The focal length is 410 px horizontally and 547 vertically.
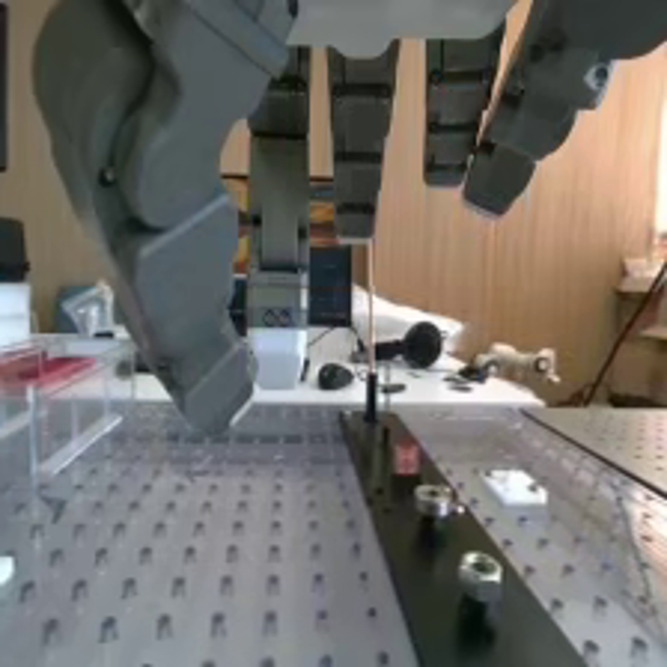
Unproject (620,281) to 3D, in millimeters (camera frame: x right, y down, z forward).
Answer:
(2060, -279, 2943)

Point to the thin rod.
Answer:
(370, 305)

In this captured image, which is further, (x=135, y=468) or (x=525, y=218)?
(x=525, y=218)

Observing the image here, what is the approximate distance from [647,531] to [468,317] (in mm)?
2606

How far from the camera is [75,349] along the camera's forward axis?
46.2 centimetres

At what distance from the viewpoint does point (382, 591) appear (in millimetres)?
217

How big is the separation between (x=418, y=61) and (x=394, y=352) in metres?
2.067

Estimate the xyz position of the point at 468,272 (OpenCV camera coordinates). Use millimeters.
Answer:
(892, -306, 2771)

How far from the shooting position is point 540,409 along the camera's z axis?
1.826 feet

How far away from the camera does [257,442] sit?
40.4 centimetres

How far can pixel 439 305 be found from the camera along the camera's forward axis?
274.5 centimetres

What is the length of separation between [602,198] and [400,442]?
3.201 m

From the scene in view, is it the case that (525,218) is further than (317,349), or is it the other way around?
(525,218)

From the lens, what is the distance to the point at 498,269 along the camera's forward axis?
9.209 feet

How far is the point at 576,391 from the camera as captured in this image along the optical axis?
2.959m

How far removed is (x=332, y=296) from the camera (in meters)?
1.145

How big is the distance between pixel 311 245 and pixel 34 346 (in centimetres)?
79.3

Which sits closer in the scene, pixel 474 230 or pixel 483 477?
pixel 483 477
